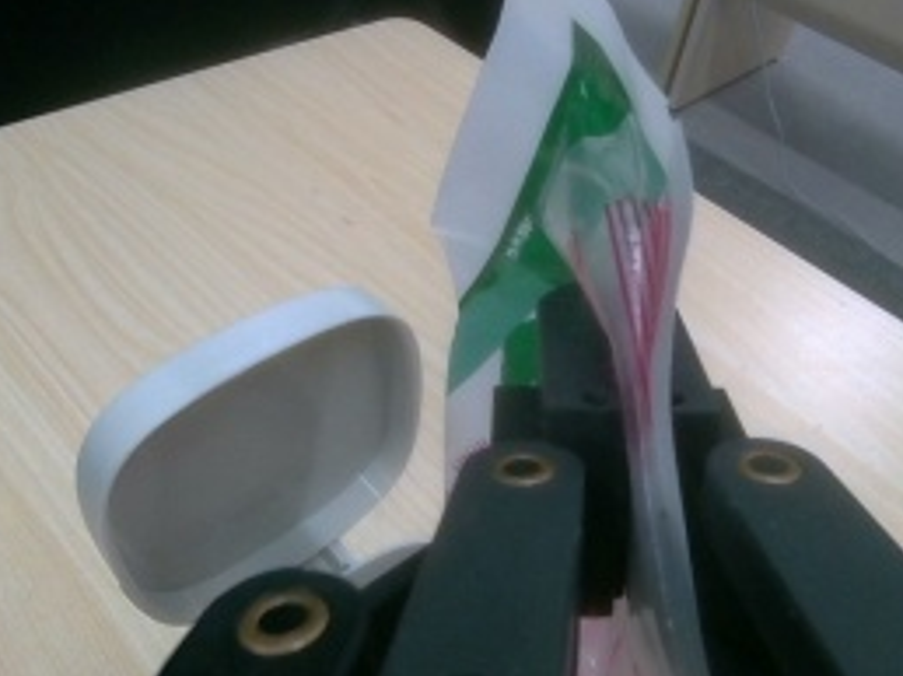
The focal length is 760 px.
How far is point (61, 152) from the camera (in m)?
0.435
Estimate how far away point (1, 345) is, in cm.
34.0
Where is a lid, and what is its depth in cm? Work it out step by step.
Location: (246, 450)
Edges: (96, 534), (418, 363)
Size in the image = sqrt((418 - 96)^2 + (534 - 363)^2) = 365 px
Actual size: about 7.4 cm
Depth = focal length * actual size / size in the image = 760 * 7.4 / 365 = 15.4 cm
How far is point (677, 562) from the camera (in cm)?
7.3
